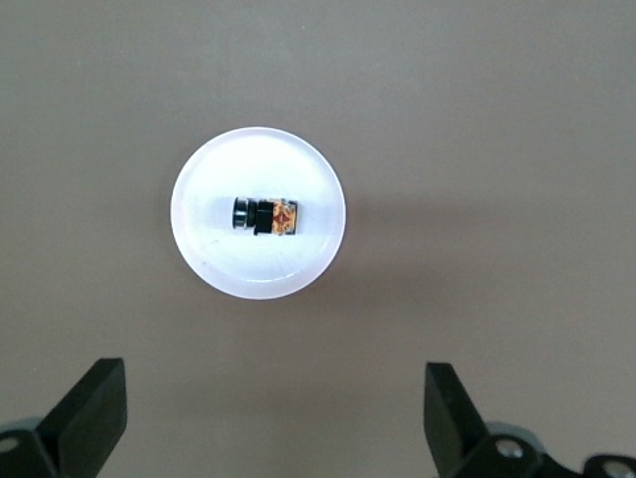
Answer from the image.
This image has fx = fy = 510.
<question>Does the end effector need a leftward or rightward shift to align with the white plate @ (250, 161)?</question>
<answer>left</answer>
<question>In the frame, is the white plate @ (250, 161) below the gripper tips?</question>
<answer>no</answer>
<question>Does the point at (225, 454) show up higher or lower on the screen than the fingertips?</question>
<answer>lower</answer>
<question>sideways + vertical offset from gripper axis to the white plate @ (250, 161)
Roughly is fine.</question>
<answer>2 inches to the left / 2 inches up</answer>
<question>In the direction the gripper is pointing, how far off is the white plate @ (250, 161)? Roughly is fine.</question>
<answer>~15 inches</answer>
